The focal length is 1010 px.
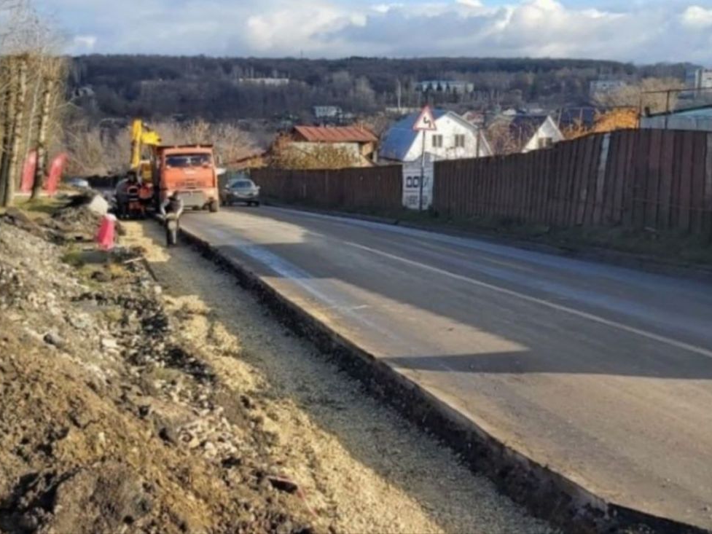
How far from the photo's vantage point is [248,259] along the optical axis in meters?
18.6

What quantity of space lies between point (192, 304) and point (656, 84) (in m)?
64.8

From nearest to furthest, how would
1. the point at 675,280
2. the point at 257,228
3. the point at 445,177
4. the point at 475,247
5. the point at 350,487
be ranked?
1. the point at 350,487
2. the point at 675,280
3. the point at 475,247
4. the point at 257,228
5. the point at 445,177

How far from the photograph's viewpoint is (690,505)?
547 centimetres

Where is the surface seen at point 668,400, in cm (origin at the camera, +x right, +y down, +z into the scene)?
(237, 101, 764)

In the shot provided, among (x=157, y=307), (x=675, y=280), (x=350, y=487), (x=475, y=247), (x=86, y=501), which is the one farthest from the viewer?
(x=475, y=247)

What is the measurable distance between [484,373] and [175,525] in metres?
4.50

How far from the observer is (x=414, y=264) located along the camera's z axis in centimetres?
1778

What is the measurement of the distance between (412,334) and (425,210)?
26.4m

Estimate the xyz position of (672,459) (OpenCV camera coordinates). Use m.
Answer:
(1.97, 1.20, 6.26)

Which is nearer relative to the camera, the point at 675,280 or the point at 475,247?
the point at 675,280

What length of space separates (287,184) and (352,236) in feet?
119

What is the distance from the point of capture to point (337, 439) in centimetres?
708

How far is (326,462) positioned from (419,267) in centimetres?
1089

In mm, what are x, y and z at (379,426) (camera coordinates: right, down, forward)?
(173, 1187, 7484)

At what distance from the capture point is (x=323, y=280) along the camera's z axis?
1537cm

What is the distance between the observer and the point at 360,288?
14.4m

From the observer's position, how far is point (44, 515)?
4503 mm

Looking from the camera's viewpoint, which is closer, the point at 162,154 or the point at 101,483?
the point at 101,483

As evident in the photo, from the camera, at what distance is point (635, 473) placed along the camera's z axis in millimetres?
5993

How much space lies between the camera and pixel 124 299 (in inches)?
527

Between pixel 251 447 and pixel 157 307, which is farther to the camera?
pixel 157 307

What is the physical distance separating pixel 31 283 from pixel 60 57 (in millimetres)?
35129
